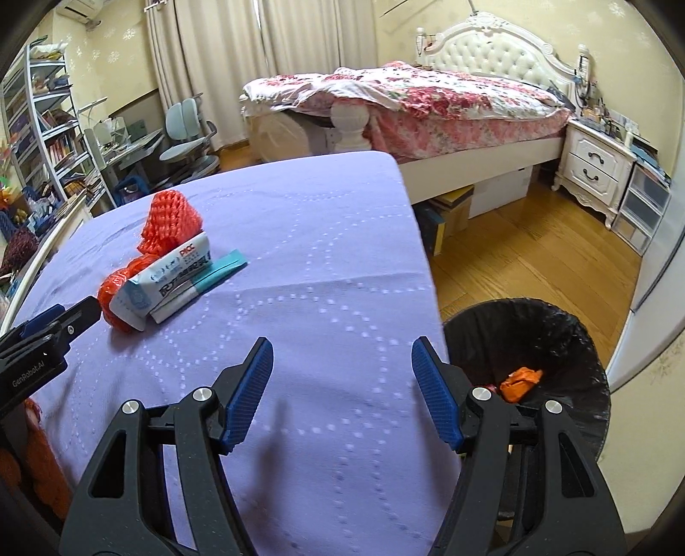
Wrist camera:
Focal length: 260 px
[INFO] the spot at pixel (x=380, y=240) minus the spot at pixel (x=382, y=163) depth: -10.7cm
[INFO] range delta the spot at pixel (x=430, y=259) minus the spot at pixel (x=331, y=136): 22.3cm
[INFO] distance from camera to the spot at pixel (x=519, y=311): 29.6cm
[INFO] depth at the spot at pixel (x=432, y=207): 96.6cm
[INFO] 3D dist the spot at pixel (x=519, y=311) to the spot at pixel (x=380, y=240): 23.8cm
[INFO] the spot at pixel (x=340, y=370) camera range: 13.3cm
